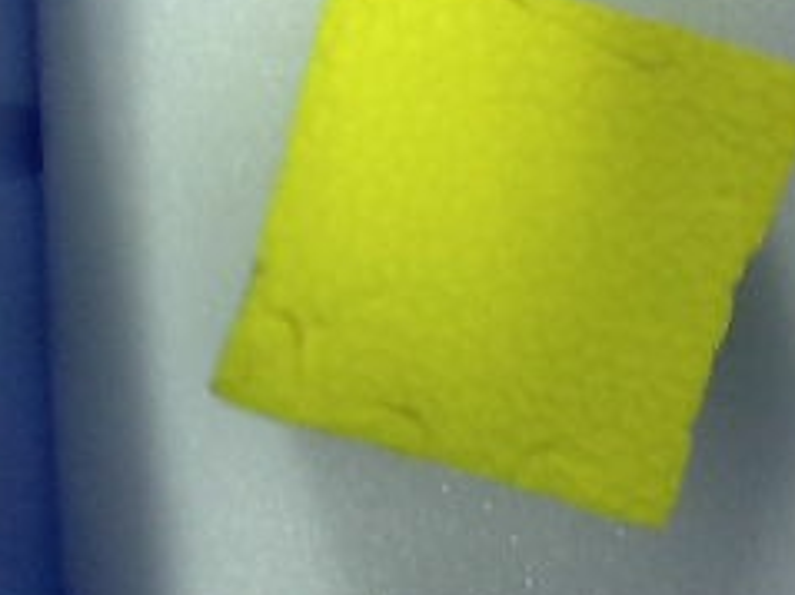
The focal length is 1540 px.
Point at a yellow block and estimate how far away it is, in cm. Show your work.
Location: (537, 181)
Endpoints: (448, 464), (586, 2)
Size in the image = sqrt((586 - 448)**2 + (464 - 2)**2) = 482 px
Physical size ~ 5.8 cm
Depth = focal length * physical size / size in the image = 1540 * 5.8 / 482 = 18.5 cm
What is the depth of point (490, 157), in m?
0.183
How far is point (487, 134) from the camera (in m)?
0.183
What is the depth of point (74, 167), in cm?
24.7
